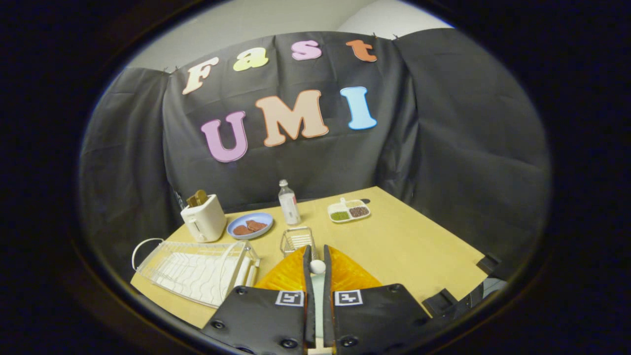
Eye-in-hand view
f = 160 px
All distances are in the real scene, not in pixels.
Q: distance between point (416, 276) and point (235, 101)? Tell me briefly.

Between point (416, 276) and point (235, 101), the distance is 1213 mm.

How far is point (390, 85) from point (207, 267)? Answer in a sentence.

Taking depth into account, point (390, 85) and point (207, 267) are 1426 mm apart.

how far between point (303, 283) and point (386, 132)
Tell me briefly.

distance from point (303, 283) to point (386, 132) is roughly 978 mm

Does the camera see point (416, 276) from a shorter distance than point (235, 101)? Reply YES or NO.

YES

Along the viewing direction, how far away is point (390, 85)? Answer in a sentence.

From the viewpoint of this photo, point (390, 85) is 791 mm away.

